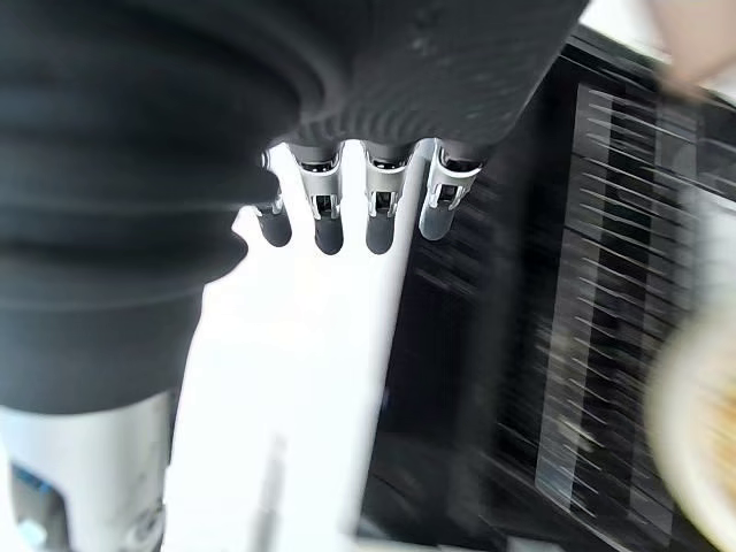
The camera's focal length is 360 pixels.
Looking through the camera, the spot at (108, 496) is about 6.9 centimeters away.
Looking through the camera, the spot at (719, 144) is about 43.4 centimeters away.
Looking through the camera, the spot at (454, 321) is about 35.5 centimeters away.
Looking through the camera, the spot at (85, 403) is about 6.1 centimeters away.
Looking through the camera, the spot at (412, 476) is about 34.0 centimeters away.
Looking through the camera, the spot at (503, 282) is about 37.1 centimeters away.
